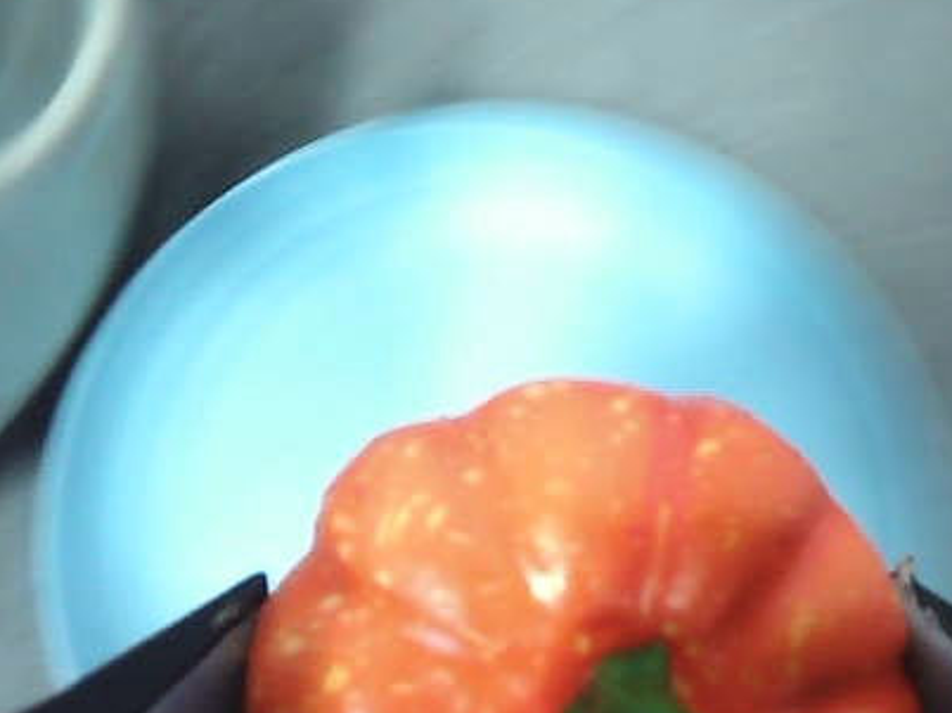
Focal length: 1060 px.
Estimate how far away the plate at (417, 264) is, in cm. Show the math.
Physical size ≈ 21.1 cm
Edge pixels: (58, 412), (903, 334)
Apparent size = √((903 - 58)² + (412 - 334)²) = 849 px
Depth = focal length × physical size / apparent size = 1060 × 21.1 / 849 = 26.3 cm
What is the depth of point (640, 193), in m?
0.275
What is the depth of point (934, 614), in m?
0.122
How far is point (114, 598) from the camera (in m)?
0.250
